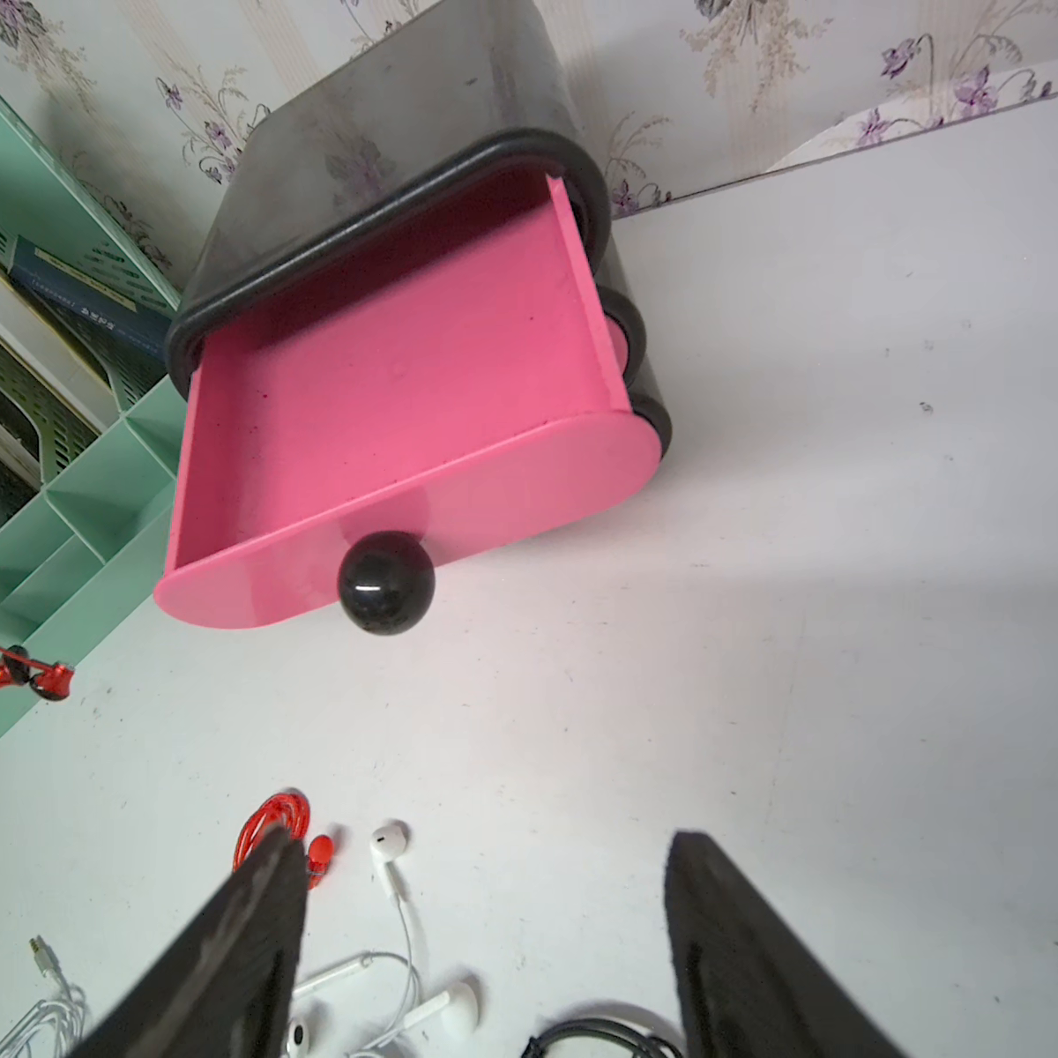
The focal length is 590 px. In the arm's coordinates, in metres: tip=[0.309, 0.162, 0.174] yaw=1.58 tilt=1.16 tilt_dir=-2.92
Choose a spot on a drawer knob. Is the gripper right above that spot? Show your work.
Drawer knob: at (385, 582)
Where the gripper would land: (675, 947)
Gap right in the image: about -0.045 m
Gap up in the image: about 0.079 m
Image right, in the arm's axes = (cos(yaw), sin(yaw)) = (cos(1.58), sin(1.58)) = (-0.009, 1.000)
Image up, in the arm's axes = (-sin(yaw), cos(yaw)) = (-1.000, -0.009)
Move = gap right * image right + gap up * image up = -0.045 * (-0.009, 1.000) + 0.079 * (-1.000, -0.009) = (-0.079, -0.046) m
Target = tip + move = (0.309, 0.162) + (-0.079, -0.046) = (0.230, 0.116) m
Length of the move = sqrt((-0.079)^2 + (-0.046)^2) = 0.091 m
Lined up (within 0.02 m)? 0.091 >= 0.02, so no
